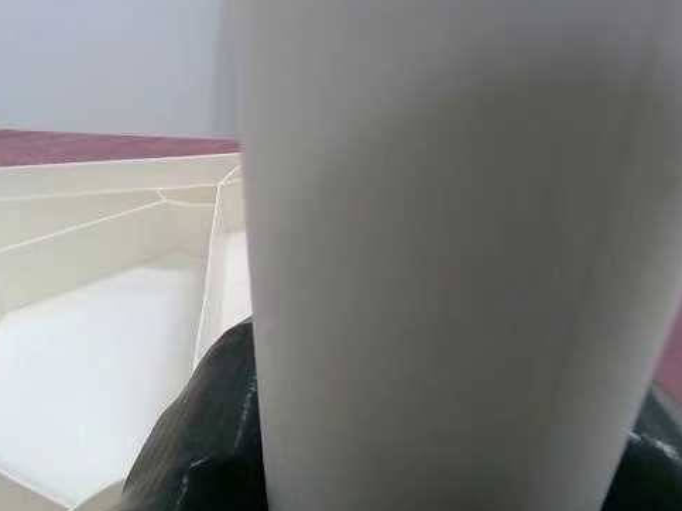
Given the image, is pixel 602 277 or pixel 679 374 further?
pixel 679 374

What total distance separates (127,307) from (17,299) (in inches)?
2.12

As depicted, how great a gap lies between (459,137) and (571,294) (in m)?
0.020

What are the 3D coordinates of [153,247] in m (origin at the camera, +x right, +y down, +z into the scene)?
(-0.099, -0.004, 0.299)

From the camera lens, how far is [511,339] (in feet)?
0.187

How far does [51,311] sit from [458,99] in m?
0.256

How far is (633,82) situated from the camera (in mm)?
47

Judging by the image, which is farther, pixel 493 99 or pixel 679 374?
pixel 679 374

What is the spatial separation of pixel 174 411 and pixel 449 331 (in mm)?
33

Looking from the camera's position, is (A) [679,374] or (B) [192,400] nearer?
(B) [192,400]

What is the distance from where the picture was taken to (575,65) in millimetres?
46

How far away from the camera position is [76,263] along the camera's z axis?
0.281 metres

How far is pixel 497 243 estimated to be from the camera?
0.053 metres

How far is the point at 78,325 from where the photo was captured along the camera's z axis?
247 millimetres

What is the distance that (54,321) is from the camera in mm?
251

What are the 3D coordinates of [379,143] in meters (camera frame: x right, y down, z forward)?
(0.003, -0.010, 0.051)

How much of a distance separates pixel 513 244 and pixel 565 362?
0.015 m

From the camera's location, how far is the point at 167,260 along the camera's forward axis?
294mm

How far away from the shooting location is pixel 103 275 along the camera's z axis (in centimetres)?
28.2

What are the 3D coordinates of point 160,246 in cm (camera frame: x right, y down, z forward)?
(-9.5, -0.5, 30.1)
